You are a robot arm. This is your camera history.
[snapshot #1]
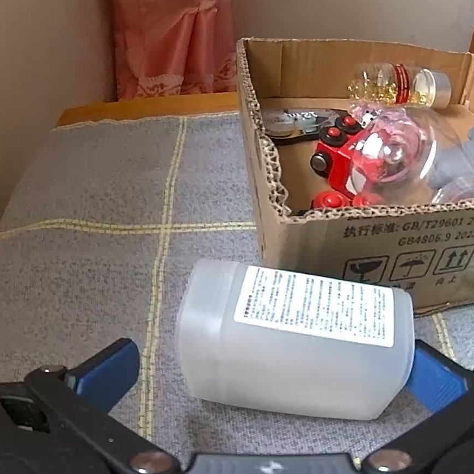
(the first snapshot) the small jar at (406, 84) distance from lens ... 12.8 inches.
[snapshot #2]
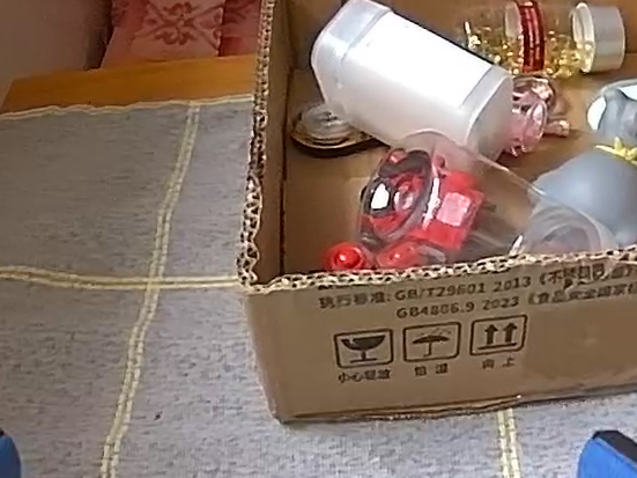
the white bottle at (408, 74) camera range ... 14.4 inches.
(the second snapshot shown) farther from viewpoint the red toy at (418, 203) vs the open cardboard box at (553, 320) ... The red toy.
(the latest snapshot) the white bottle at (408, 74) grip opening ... 2.2 inches.
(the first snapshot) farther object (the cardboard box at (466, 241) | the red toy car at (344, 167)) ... The red toy car.
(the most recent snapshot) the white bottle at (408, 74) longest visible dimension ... 3.8 inches.
